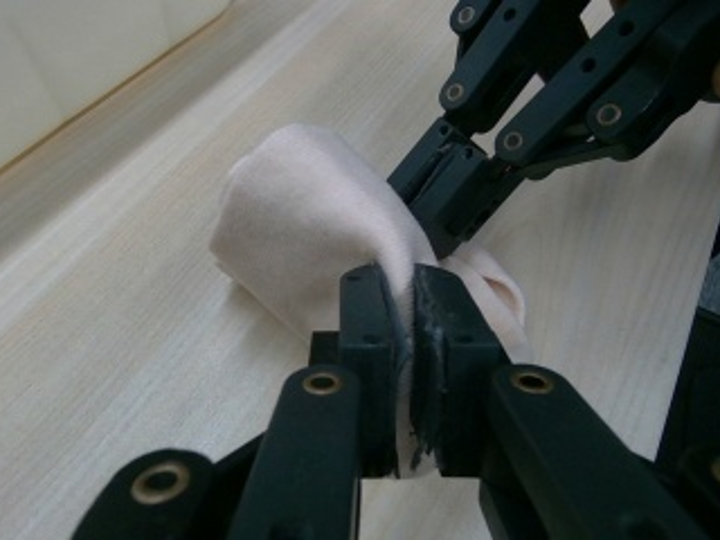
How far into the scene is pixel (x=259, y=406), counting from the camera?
approximately 0.147 m

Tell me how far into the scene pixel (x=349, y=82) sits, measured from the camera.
approximately 0.220 m

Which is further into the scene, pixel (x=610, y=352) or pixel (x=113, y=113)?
pixel (x=113, y=113)

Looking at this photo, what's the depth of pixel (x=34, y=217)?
approximately 0.174 m

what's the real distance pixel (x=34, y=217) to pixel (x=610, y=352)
approximately 0.207 m

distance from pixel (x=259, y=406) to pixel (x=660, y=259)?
approximately 0.155 m

